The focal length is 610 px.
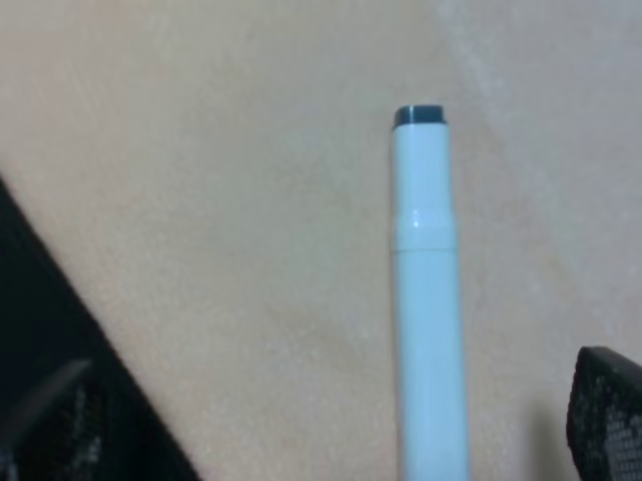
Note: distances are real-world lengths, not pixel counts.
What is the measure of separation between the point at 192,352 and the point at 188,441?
0.068ft

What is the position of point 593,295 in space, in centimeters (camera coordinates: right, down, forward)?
(6.8, 1.4, 15.5)

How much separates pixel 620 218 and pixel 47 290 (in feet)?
0.461

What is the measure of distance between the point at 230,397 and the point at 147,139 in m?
0.065

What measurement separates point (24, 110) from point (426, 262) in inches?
4.02

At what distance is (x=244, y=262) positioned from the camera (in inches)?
5.84

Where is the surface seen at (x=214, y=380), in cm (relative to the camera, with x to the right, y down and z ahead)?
(-2.6, 3.3, 14.6)

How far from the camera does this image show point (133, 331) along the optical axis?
145mm

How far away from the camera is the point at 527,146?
0.510 feet

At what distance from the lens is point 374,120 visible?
15.3 cm

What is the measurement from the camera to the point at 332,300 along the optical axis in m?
0.149

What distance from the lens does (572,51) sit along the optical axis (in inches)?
6.22

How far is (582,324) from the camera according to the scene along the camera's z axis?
15.4 cm

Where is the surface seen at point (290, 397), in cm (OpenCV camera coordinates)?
(-0.8, 3.8, 14.7)

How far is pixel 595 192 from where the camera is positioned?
156mm

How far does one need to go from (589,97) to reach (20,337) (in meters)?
0.150

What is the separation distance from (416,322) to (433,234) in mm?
21

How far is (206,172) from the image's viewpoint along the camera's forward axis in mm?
149
